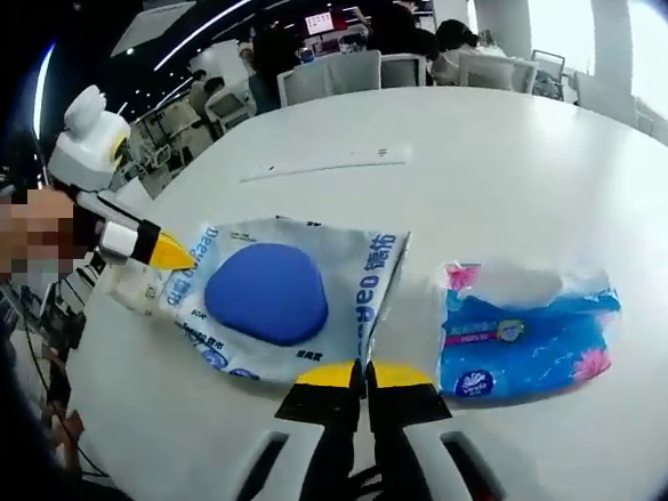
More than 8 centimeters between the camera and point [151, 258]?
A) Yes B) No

A)

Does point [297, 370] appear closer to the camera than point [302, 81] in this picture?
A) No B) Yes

B)

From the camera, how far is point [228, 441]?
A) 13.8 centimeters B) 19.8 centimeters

A)

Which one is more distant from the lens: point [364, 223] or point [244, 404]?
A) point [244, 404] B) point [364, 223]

B)

